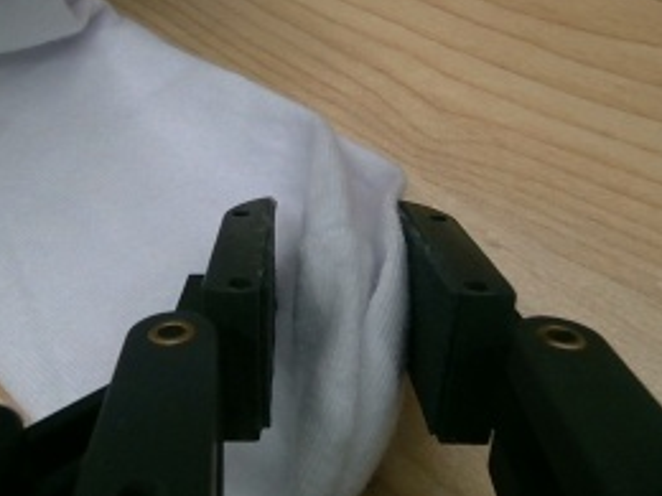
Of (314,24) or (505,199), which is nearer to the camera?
(505,199)

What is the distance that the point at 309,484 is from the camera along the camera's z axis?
8.3 centimetres

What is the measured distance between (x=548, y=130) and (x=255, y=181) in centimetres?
6.9

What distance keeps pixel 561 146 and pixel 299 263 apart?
0.070 meters

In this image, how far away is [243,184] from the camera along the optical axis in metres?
0.112

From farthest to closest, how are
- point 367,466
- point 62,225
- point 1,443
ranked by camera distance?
1. point 62,225
2. point 367,466
3. point 1,443

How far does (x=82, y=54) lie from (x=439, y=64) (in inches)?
3.56

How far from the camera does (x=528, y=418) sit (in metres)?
0.064

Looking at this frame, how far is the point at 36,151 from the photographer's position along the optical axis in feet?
0.390

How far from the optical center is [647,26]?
0.467ft

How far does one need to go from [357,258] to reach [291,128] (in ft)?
0.128

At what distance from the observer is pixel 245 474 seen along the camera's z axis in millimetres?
87

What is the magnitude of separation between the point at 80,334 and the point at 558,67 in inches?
4.89

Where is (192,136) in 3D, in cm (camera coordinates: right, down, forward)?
(-3.1, -2.5, 11.9)

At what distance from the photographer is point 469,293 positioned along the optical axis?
0.070 metres

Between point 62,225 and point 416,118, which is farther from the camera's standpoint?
point 416,118

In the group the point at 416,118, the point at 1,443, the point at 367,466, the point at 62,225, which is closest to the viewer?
the point at 1,443

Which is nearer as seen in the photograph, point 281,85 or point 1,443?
point 1,443

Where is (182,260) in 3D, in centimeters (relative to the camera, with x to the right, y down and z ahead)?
(-2.8, 0.2, 10.3)

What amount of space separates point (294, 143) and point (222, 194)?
1.9 centimetres

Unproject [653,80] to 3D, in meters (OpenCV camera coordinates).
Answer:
(0.076, -0.040, 0.135)

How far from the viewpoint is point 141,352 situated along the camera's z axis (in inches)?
2.41

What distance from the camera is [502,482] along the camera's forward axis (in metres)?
0.072
